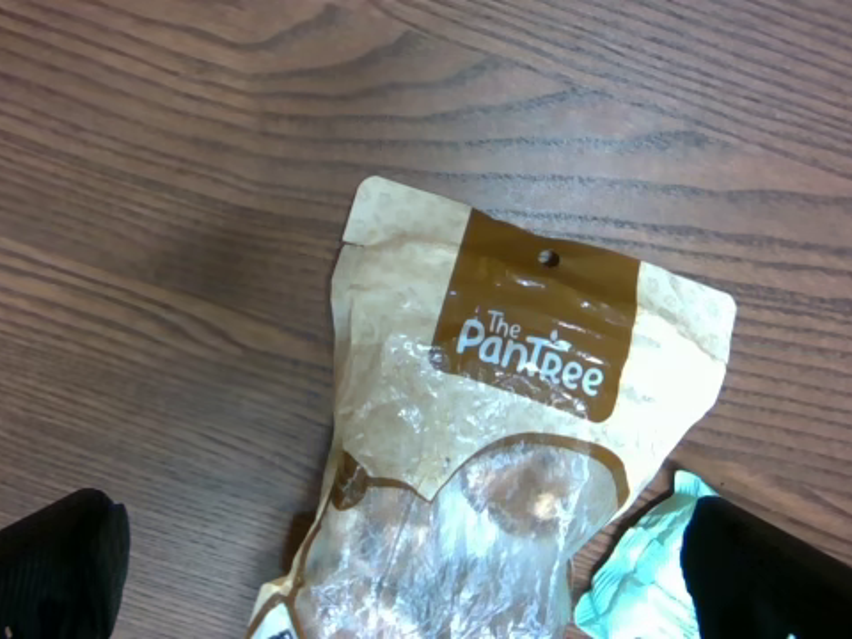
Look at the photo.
To be level with the packet at (531, 348), the gripper must still advance 11.0 cm.
In the photo, the packet at (531, 348) is found to the right of the gripper.
